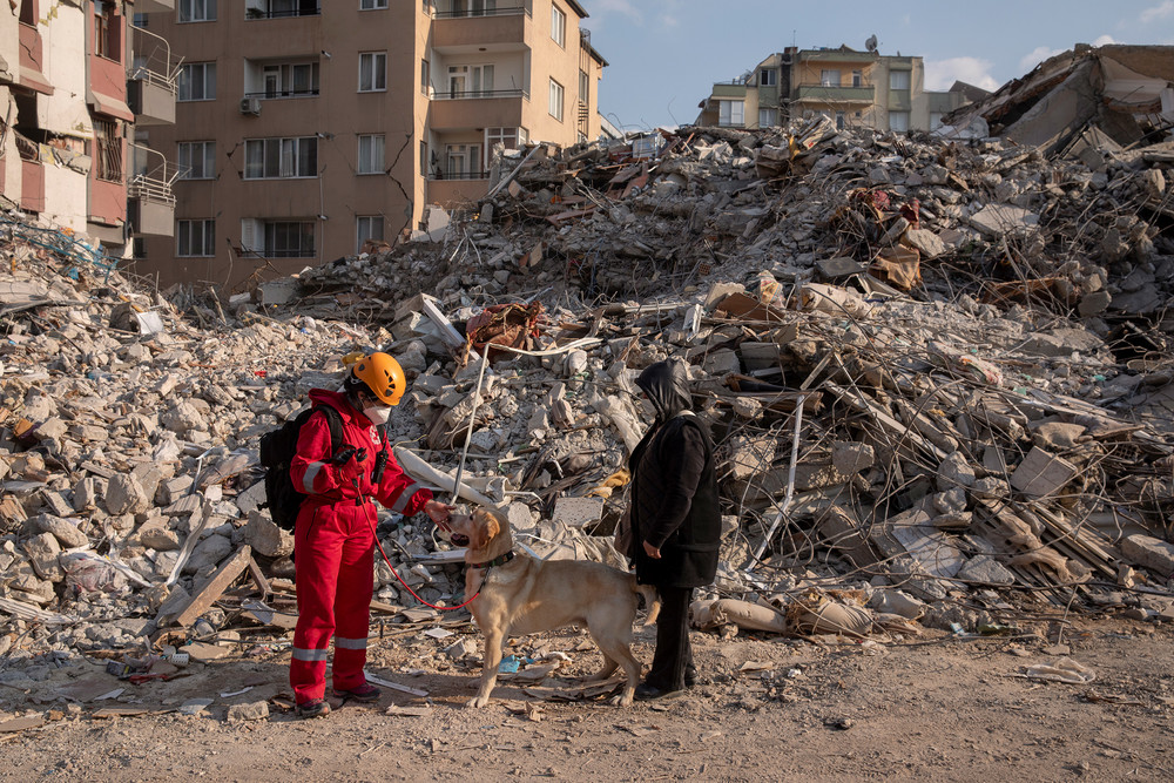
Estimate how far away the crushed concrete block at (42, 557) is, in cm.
562.9
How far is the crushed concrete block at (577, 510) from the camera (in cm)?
603.5
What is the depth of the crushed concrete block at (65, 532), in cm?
582.4
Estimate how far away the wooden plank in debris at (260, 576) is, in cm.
562.1
